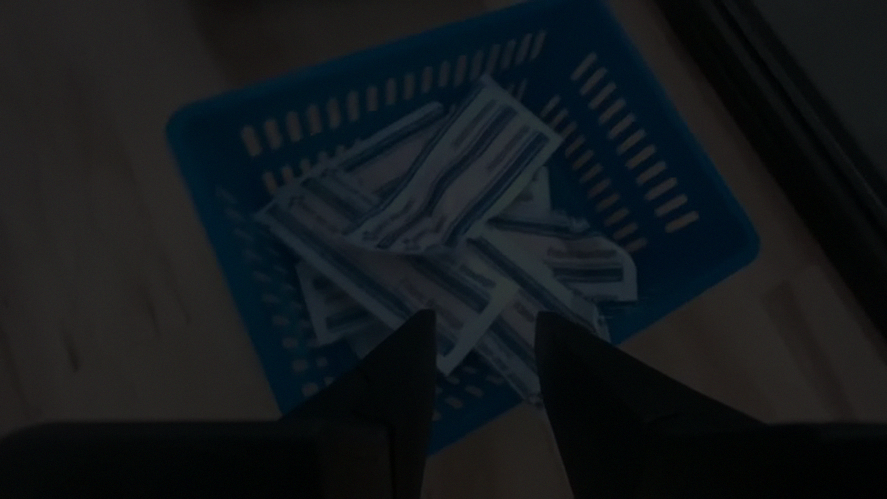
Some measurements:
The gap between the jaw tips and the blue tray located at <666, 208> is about 10.2cm.
